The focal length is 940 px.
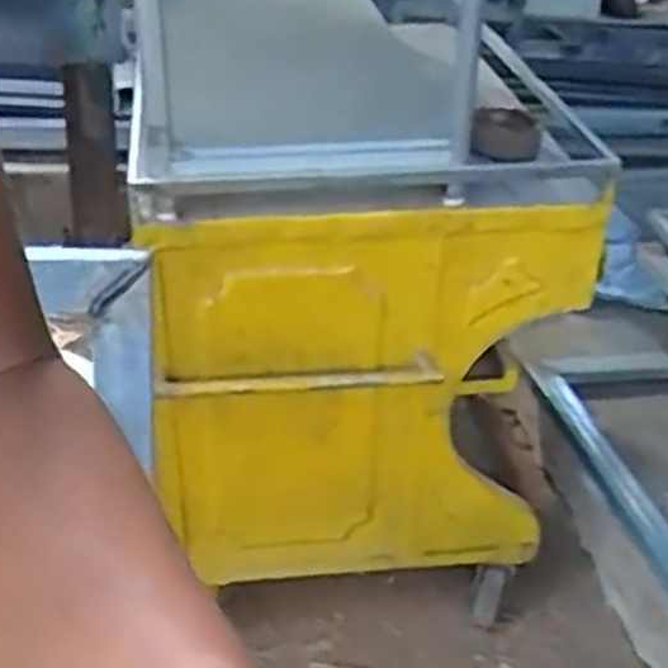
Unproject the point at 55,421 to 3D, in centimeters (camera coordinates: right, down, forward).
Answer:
(-9.1, 2.9, 30.4)

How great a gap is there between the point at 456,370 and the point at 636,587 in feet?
1.839

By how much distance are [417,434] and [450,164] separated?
0.411m

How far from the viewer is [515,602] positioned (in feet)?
5.587

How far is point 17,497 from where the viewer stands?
0.923ft

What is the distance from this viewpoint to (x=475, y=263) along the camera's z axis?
1253 millimetres

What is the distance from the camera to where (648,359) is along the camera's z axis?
206.5cm

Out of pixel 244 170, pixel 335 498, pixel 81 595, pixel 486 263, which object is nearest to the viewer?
pixel 81 595

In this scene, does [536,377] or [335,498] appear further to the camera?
[536,377]

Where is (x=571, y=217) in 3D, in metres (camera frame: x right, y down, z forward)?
(0.311, -0.153, 1.254)

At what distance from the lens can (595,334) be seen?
2169 mm

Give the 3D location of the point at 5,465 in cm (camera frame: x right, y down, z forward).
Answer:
(-10.2, 4.1, 28.9)

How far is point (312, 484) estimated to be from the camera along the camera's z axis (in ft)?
4.526

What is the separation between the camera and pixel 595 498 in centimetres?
172.5

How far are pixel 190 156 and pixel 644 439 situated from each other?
1127 mm

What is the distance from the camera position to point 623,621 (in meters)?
1.592

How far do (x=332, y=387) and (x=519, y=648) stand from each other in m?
0.693

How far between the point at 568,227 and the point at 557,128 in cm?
21.6

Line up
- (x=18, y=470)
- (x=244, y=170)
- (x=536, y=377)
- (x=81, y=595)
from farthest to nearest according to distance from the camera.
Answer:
(x=536, y=377) > (x=244, y=170) > (x=18, y=470) > (x=81, y=595)

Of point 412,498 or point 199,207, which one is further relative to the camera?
point 412,498

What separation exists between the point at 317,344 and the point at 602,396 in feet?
2.984

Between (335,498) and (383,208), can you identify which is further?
(335,498)

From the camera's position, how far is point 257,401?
1294 millimetres
